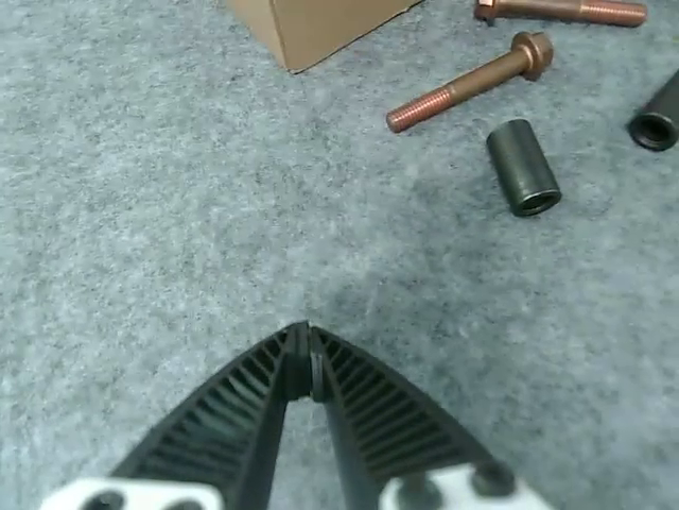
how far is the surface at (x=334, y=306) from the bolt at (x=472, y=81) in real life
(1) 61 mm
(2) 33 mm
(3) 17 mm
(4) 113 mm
(4)
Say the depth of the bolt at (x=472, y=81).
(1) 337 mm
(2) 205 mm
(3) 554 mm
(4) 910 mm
(2)
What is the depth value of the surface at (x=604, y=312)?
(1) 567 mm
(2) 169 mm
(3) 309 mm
(2)
